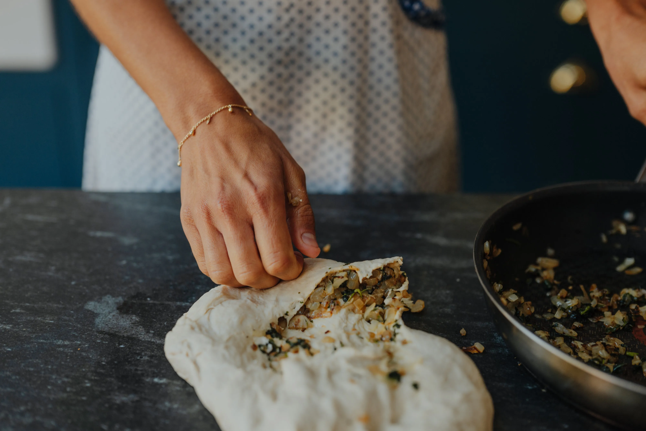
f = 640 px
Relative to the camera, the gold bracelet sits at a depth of 0.471 meters.
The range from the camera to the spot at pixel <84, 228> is 0.620 meters.
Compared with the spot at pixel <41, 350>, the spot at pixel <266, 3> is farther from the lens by 0.179 meters.
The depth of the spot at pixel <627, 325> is 0.473 meters.
